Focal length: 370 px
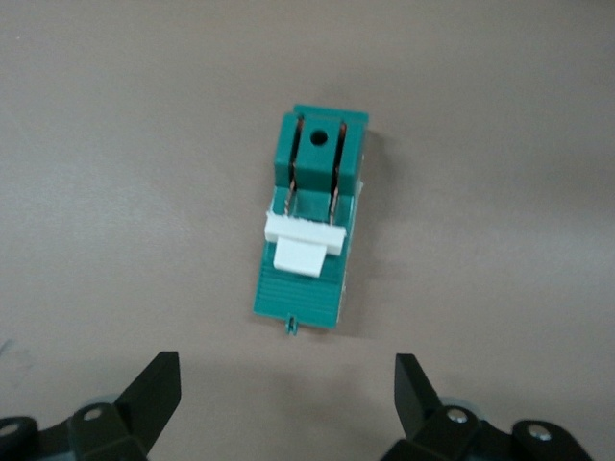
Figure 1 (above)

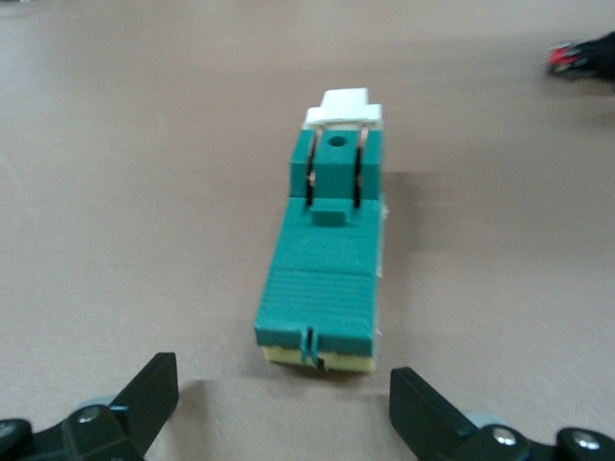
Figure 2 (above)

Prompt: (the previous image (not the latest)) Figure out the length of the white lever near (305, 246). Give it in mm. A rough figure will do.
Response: 37mm

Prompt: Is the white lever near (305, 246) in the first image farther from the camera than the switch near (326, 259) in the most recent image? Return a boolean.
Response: True

